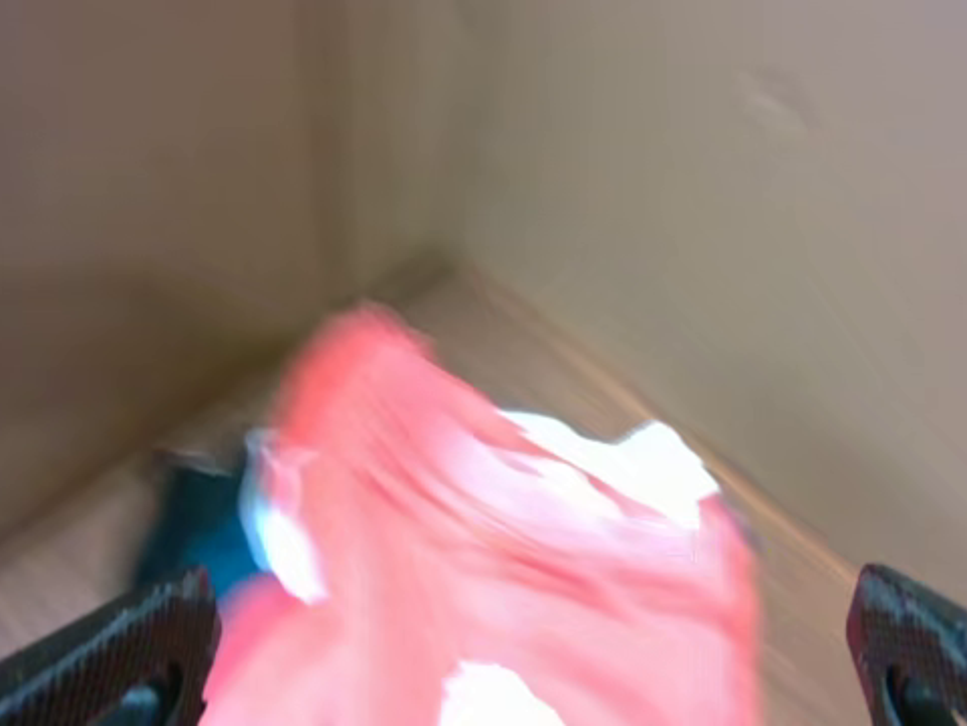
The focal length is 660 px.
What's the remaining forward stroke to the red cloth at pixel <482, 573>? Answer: 22.9cm
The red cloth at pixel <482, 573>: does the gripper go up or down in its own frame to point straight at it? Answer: down
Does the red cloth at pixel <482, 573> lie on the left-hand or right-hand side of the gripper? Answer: left
